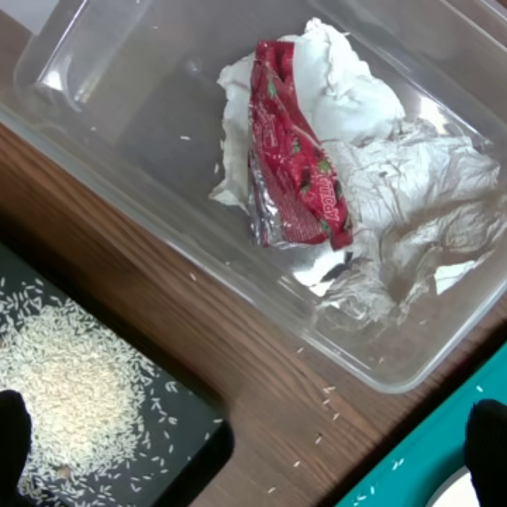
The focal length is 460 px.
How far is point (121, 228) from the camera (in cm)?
33.9
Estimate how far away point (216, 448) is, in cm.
34.6
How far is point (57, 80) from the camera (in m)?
0.322
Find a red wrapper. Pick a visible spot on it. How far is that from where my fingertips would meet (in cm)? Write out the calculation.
Where the fingertips would meet: pixel (244, 416), depth: about 9.5 cm
Red wrapper: pixel (299, 206), depth: about 28.2 cm
Forward = object depth - fingertip depth = 28.2 - 9.5 = 18.7 cm
Right of the fingertips: about 3.2 cm
Down from the fingertips: about -6.3 cm
Total distance = sqrt(forward^2 + right^2 + down^2) = sqrt(18.7^2 + 3.2^2 + (-6.3)^2) = 20.0 cm
